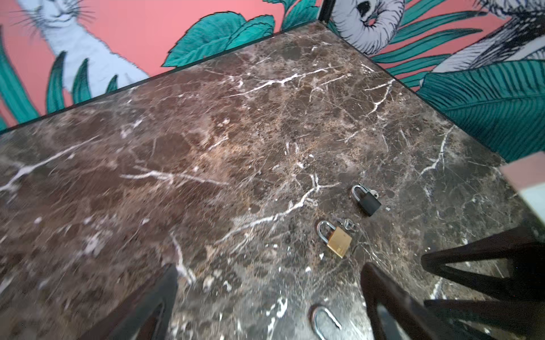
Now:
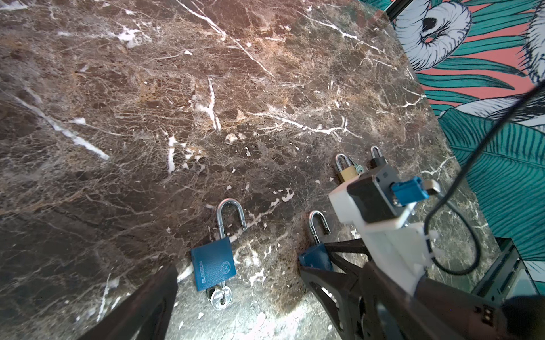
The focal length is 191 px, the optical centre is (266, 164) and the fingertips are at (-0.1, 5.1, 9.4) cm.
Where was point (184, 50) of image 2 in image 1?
[142, 221]
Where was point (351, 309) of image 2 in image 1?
out of view
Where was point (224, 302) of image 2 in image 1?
out of view
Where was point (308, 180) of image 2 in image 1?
[298, 274]
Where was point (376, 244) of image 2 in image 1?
out of view
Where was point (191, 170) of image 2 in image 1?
out of view
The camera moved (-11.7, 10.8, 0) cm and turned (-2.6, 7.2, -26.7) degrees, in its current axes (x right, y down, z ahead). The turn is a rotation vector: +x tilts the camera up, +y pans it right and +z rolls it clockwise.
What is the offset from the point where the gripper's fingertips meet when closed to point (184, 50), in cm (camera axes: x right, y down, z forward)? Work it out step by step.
In image 1: (142, 221)
Lens distortion: small, but non-square pixels can throw off triangulation
Estimated depth ≈ 25.1 cm
Right of the camera ≈ -10.8 cm
Down from the camera ≈ -13.9 cm
Offset = (right, down, depth) - fingertips = (-10.8, -13.9, 25.1) - (-0.1, 5.1, 9.4) = (-10.7, -19.0, 15.7) cm
Between the fingers? no
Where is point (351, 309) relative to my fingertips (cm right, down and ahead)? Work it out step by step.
In image 1: out of view, so can't triangulate
Estimated depth ≈ 15.1 cm
Right of the camera ≈ 6.7 cm
Down from the camera ≈ 10.8 cm
Offset = (right, down, depth) - fingertips = (6.7, 10.8, 15.1) - (-0.1, 5.1, 9.4) = (6.8, 5.7, 5.7) cm
Between the fingers? no
